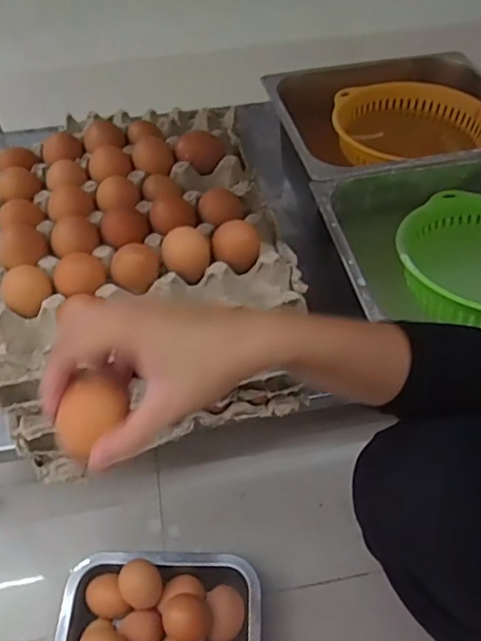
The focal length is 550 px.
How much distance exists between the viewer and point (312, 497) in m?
0.701

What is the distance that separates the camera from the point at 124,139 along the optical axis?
1.909ft

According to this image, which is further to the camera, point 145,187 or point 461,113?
point 461,113

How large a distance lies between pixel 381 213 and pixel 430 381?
34.0cm

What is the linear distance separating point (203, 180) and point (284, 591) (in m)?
0.465

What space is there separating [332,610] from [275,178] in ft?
2.098

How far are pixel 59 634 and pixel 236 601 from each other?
0.187 metres

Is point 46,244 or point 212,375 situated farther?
point 46,244

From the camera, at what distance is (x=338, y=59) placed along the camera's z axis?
5.193 ft

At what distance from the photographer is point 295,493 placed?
699 millimetres

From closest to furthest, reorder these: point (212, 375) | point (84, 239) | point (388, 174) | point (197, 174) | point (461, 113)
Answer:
1. point (212, 375)
2. point (84, 239)
3. point (197, 174)
4. point (388, 174)
5. point (461, 113)

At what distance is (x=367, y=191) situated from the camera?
66.1 centimetres

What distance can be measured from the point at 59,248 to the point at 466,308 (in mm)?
393

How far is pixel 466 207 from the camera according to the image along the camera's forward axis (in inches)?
26.52

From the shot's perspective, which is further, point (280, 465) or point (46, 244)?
point (280, 465)

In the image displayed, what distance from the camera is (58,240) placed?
49.0 centimetres

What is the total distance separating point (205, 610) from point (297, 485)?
0.197 meters

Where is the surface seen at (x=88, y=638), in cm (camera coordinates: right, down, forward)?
(-14.9, 31.2, 53.6)

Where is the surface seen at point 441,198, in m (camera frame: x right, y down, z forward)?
(0.247, -0.151, 0.670)

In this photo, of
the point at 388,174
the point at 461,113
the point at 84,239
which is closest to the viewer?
the point at 84,239

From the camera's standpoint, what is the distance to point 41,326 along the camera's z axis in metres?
0.469

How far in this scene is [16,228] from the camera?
0.483 metres

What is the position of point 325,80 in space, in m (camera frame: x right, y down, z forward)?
(0.126, -0.356, 0.806)
